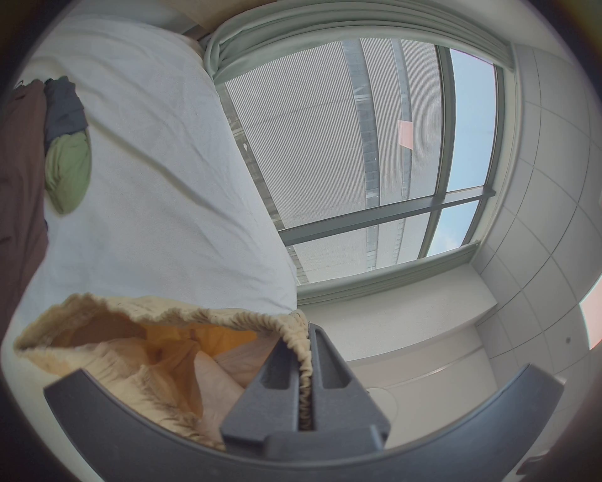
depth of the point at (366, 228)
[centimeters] The camera is 142.7cm from the point at (366, 228).
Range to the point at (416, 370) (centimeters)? Roughly 160.3cm.
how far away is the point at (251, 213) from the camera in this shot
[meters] Roughly 0.920m from the viewpoint.
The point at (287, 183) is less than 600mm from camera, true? no
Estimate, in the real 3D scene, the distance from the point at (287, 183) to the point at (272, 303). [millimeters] approx 885mm
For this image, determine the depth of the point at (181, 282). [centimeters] Roughly 35.2cm from the viewpoint.
